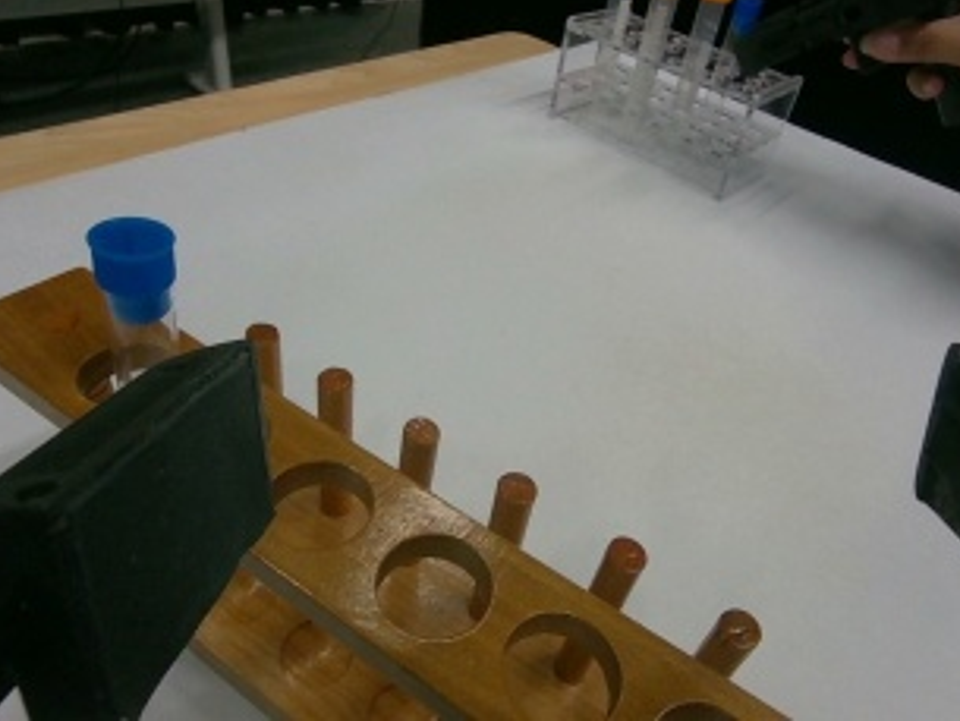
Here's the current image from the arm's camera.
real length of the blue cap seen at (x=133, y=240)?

The estimate for the length of the blue cap seen at (x=133, y=240) is 2.2 cm.

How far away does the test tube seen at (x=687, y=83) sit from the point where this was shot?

Looking through the camera, the test tube seen at (x=687, y=83) is about 48.4 cm away.

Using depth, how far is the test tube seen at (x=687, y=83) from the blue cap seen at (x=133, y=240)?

From the test tube seen at (x=687, y=83) to the blue cap seen at (x=133, y=240) it is 42.5 cm.

